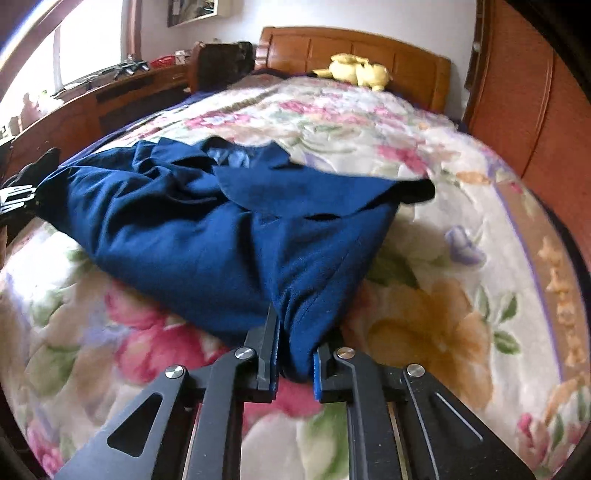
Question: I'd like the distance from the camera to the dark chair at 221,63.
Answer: 969 mm

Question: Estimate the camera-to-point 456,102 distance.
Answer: 1063 mm

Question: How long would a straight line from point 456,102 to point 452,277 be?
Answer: 1690 mm

